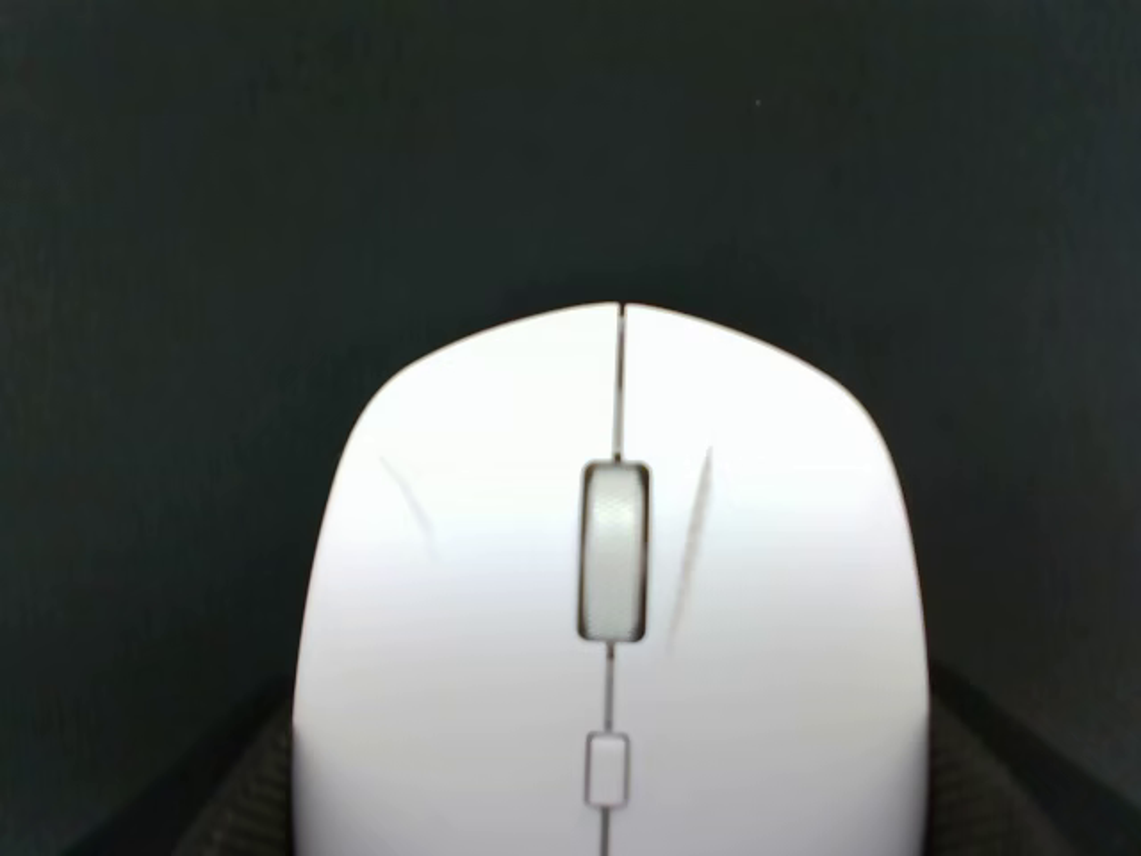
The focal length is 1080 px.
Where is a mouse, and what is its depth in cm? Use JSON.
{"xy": [615, 607], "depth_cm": 9.5}
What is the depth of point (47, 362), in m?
0.11
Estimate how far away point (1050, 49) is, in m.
0.12
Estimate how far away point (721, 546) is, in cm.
9.6
